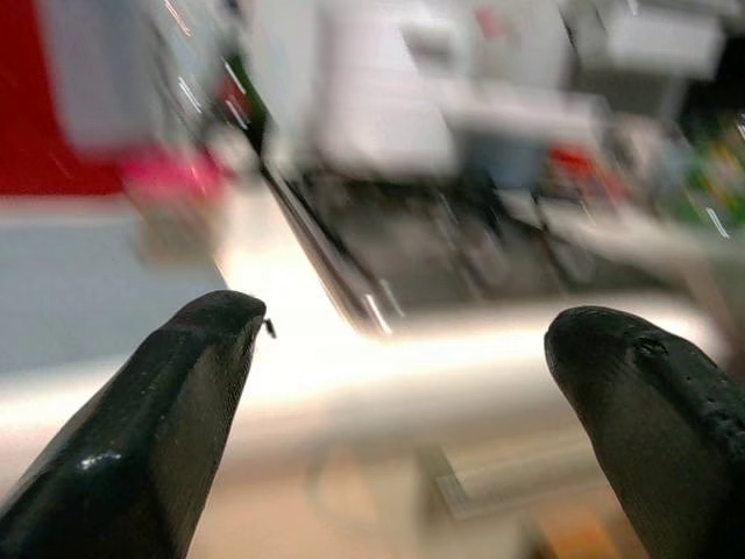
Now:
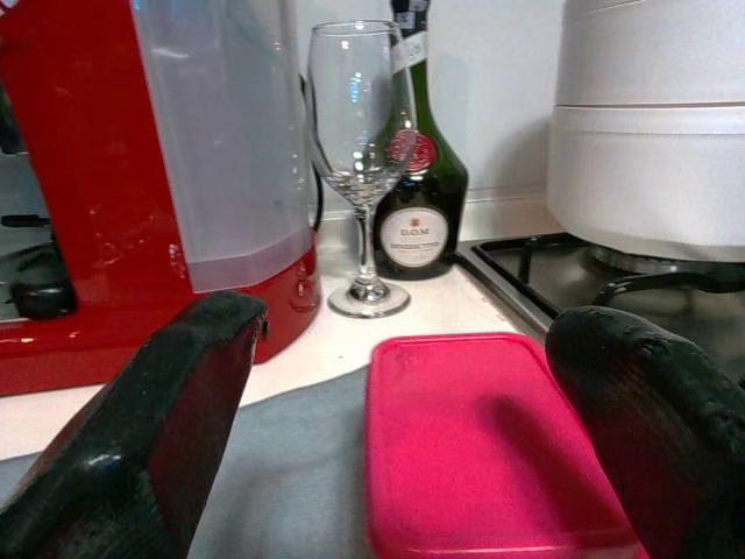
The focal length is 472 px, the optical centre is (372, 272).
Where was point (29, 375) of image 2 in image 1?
out of view
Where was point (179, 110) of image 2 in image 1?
[89, 27]
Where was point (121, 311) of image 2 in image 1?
[50, 137]
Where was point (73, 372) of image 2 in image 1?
[18, 169]
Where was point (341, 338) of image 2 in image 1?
hidden
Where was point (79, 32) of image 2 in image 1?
out of view
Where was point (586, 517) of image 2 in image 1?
moved
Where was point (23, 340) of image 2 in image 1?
out of view
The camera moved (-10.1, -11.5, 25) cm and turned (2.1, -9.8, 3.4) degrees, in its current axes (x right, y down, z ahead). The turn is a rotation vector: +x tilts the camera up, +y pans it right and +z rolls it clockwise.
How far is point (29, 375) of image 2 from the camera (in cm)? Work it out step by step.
Same point in image 1: out of view, so can't triangulate
Depth ~ 24.6 cm
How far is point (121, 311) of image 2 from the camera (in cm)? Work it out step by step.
Same point in image 1: (50, 137)
Lens distortion: small
Without the rotation = (50, 137) rotated by (-2.1, 9.8, -3.4) degrees = (153, 182)
Disparity in y = 182 - 311 = -129 px
Pixels from centre = 182 - 272 = -90 px
Depth = (focal length * move down - pixels from centre * move ahead) / disparity = (472 * (-11.5) - (-90) * 25) / (-129) = (-5428 - (-2250)) / (-129) = -3178 / (-129) = 24.6 cm
